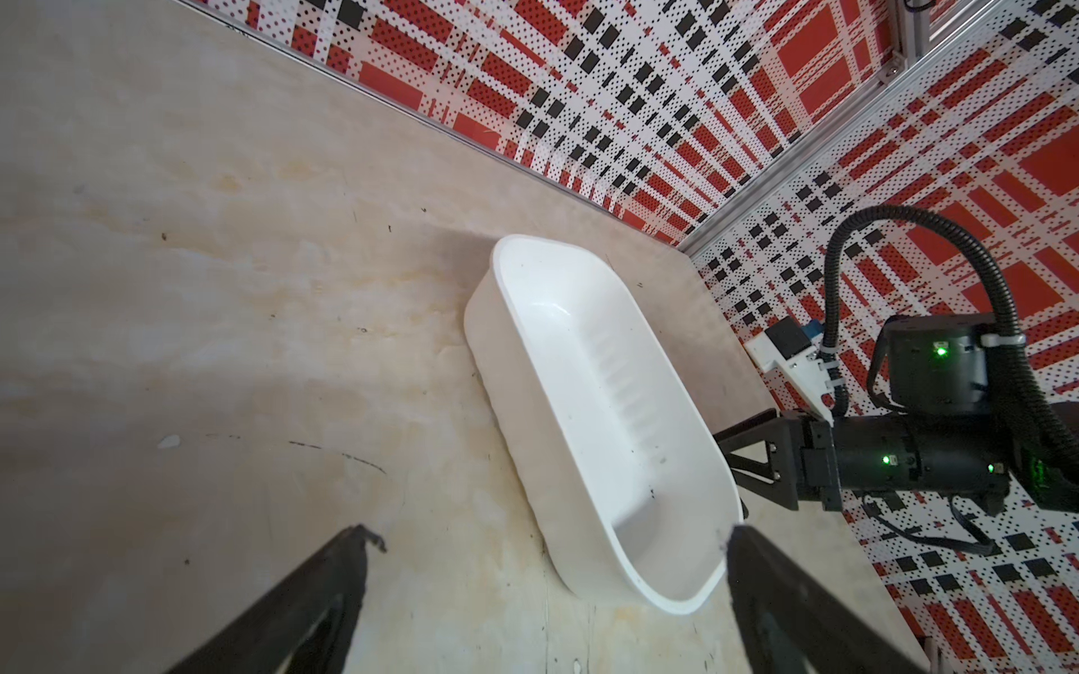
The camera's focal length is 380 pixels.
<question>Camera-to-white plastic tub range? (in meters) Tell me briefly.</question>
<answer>Roughly 0.307 m from the viewpoint.</answer>
